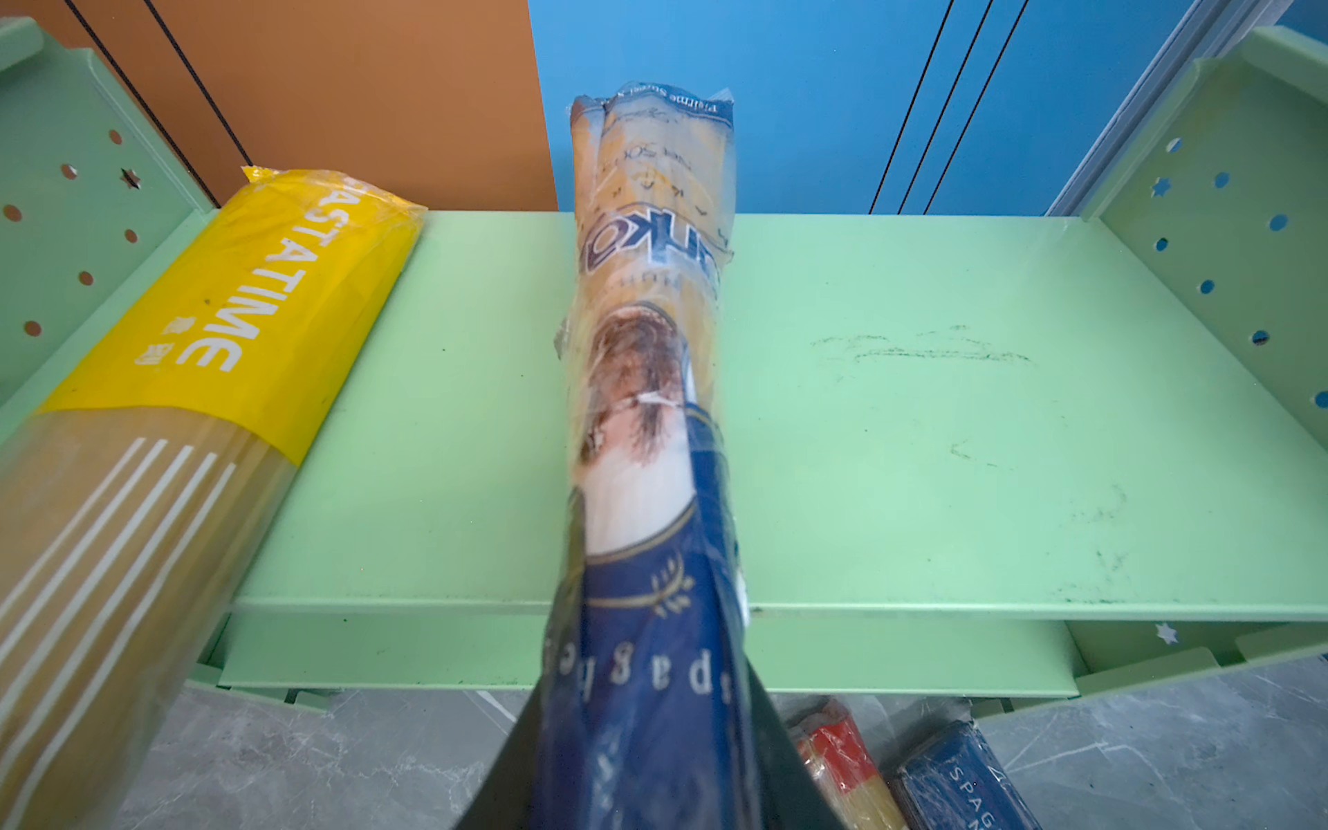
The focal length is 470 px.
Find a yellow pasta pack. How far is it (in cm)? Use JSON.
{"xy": [237, 344], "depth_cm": 15.5}
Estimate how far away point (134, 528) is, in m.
0.118
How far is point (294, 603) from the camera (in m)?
0.140
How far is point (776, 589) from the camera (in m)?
0.141
